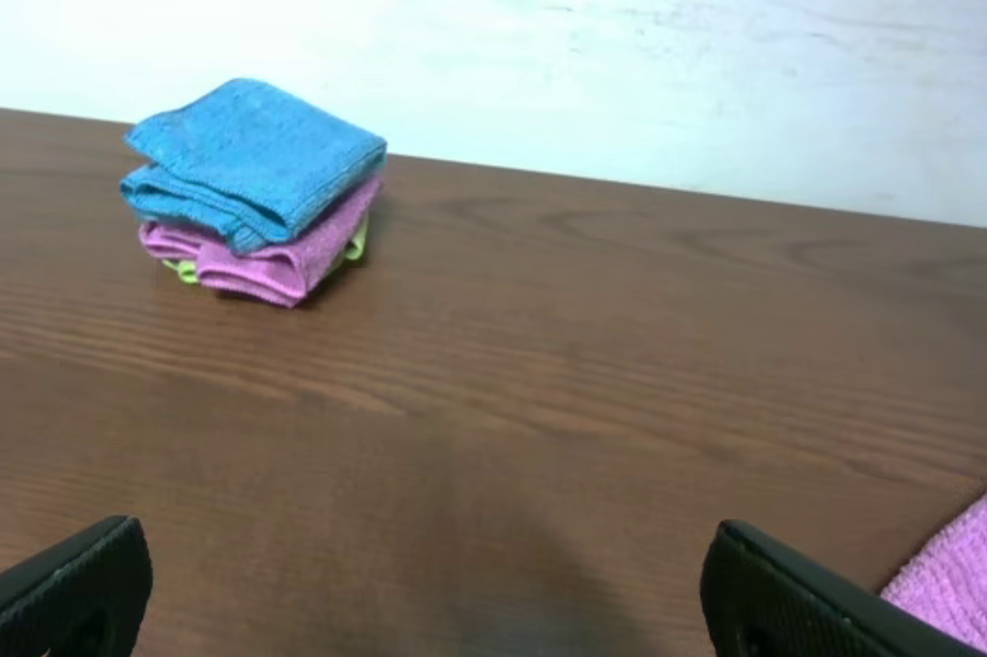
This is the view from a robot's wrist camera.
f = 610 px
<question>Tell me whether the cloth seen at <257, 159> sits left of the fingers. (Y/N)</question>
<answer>Y</answer>
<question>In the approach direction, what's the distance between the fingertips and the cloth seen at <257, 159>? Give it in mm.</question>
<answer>315 millimeters</answer>
